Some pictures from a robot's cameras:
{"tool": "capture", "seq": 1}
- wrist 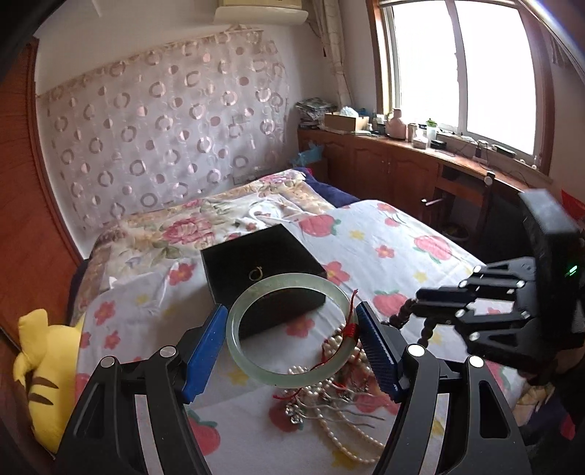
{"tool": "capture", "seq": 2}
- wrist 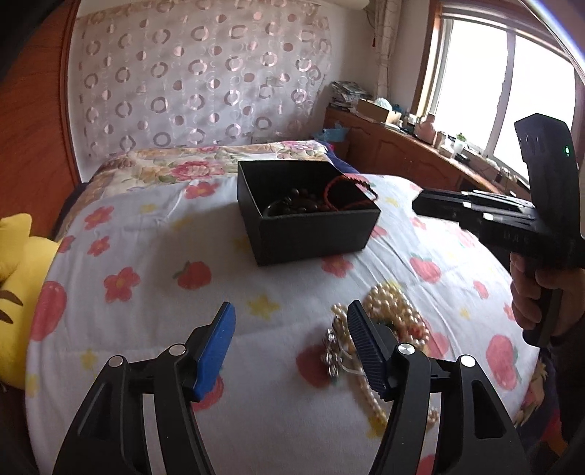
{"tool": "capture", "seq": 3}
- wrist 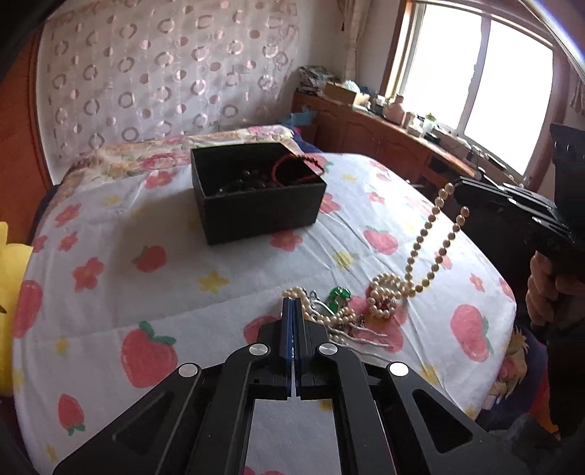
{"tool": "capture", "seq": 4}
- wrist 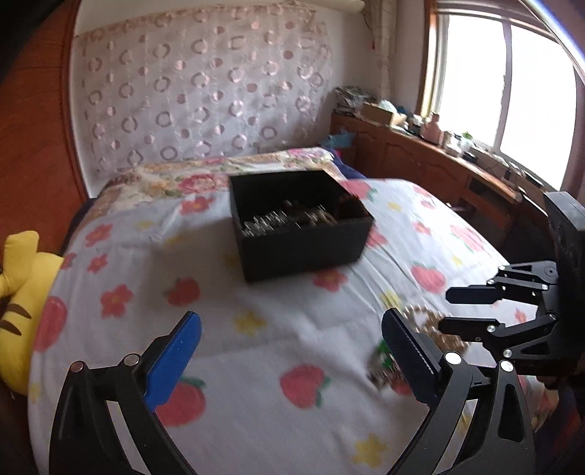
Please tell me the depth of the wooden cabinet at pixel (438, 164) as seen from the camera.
Roughly 3.7 ft
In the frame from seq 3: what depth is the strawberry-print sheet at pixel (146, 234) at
Roughly 0.7 ft
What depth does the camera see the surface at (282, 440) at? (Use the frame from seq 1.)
Roughly 0.5 ft
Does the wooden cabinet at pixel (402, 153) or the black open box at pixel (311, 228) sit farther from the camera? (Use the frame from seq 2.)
The wooden cabinet
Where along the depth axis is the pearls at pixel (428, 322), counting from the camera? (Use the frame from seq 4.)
Roughly 0.6 ft
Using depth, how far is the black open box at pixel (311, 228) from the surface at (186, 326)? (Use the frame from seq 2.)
Roughly 0.4 ft
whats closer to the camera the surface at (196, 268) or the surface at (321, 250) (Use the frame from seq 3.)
The surface at (196, 268)
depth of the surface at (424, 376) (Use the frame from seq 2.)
Roughly 0.2 ft
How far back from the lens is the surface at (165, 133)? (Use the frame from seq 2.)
Roughly 5.0 ft
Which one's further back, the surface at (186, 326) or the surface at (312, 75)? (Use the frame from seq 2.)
The surface at (312, 75)
